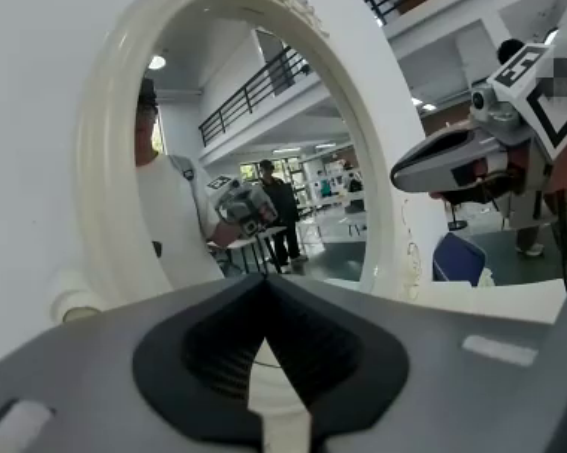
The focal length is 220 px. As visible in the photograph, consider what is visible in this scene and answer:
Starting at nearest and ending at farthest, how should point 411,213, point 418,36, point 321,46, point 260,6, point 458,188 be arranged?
point 458,188
point 260,6
point 321,46
point 411,213
point 418,36

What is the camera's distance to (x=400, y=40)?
198.8 cm

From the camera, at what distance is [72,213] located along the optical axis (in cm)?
12.2

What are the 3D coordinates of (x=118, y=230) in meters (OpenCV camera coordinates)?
(-0.115, 0.008, 0.137)

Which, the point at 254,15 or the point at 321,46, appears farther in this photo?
the point at 321,46

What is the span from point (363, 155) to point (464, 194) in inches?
11.32

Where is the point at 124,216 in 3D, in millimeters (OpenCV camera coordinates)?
(-112, -2, 140)

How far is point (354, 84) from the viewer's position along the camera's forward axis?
0.392 metres

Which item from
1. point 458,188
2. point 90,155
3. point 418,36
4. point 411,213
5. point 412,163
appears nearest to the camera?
point 90,155

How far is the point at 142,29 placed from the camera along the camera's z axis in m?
0.131

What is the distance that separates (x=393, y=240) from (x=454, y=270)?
55.8cm

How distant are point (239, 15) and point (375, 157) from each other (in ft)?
1.250

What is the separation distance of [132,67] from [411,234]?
615mm

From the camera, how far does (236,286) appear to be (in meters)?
0.104

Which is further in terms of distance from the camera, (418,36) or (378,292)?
(418,36)

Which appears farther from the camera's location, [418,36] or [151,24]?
[418,36]

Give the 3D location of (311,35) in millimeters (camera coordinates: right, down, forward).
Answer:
(61, -352, 322)

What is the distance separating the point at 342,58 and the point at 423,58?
3202 millimetres

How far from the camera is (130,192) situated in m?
0.143

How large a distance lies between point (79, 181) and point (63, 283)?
0.075m

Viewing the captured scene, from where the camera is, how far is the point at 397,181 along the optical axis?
0.203 metres

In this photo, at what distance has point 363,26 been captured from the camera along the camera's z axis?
586mm

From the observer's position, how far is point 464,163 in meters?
0.159
